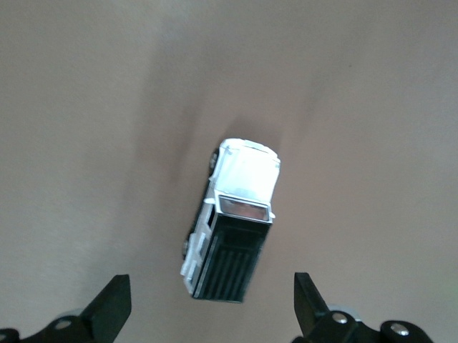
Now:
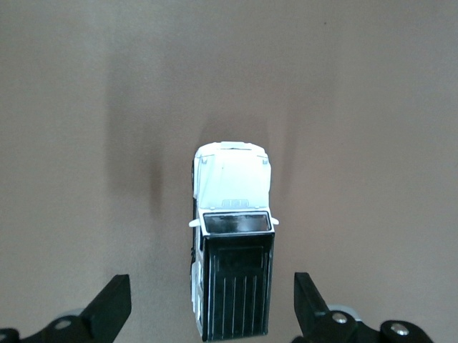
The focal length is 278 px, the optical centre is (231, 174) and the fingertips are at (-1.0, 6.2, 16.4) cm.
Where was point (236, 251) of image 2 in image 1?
[239, 231]
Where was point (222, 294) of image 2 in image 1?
[218, 263]
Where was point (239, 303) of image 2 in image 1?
[228, 273]
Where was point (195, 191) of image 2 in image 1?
[215, 175]
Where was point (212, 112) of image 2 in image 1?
[241, 113]
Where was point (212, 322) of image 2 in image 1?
[203, 284]
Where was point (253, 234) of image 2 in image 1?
[255, 221]
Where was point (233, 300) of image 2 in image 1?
[225, 269]
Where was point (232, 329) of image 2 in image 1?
[218, 292]
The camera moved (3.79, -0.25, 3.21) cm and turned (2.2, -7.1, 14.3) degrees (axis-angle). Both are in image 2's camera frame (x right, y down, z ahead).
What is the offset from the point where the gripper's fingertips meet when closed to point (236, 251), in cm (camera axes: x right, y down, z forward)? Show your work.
Same point in image 1: (239, 231)
Lens distortion: small
Corrected for the turn = (239, 231) rotated by (-2.2, 7.1, -14.3) degrees = (289, 235)
Disparity in x = 289 - 236 = 53 px
Pixels from centre = 289 - 231 = 58 px
Depth = (focal length * move right - pixels from centre * move ahead) / disparity = (278 * 3.79 - 58 * 3.21) / 53 = (1053.62 - 186.18) / 53 = 867.44 / 53 = 16.4 cm
Right of the camera = (x - centre x) * depth / focal length = (236 - 231) * 16.4 / 278 = 0.3 cm
Down from the camera = (y - centre y) * depth / focal length = (251 - 174) * 16.4 / 278 = 4.5 cm
From the fingertips = (right, down, depth) - fingertips = (0.3, 4.5, 16.4) - (-1.0, 6.2, 16.4) = (1.3, -1.7, 0.0) cm
Is that point where the fingertips would close? maybe
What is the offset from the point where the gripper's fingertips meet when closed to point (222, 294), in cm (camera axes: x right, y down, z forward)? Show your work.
Same point in image 1: (218, 263)
Lens distortion: small
Corrected for the turn = (218, 263) rotated by (-2.2, 7.1, -14.3) degrees = (276, 272)
Disparity in x = 276 - 222 = 54 px
Pixels from centre = 276 - 231 = 45 px
Depth = (focal length * move right - pixels from centre * move ahead) / disparity = (278 * 3.79 - 45 * 3.21) / 54 = (1053.62 - 144.45) / 54 = 909.17 / 54 = 16.8 cm
Right of the camera = (x - centre x) * depth / focal length = (222 - 231) * 16.8 / 278 = -0.5 cm
Down from the camera = (y - centre y) * depth / focal length = (294 - 174) * 16.8 / 278 = 7.3 cm
From the fingertips = (right, down, depth) - fingertips = (-0.5, 7.3, 16.8) - (-1.0, 6.2, 16.4) = (0.5, 1.1, 0.4) cm
Is that point where the fingertips would close? maybe
